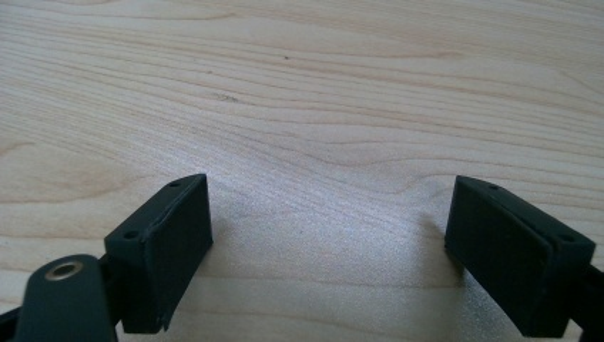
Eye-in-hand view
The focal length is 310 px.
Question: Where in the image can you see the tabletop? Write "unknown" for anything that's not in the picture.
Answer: (306, 107)

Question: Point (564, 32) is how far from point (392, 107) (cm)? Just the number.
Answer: 13.2

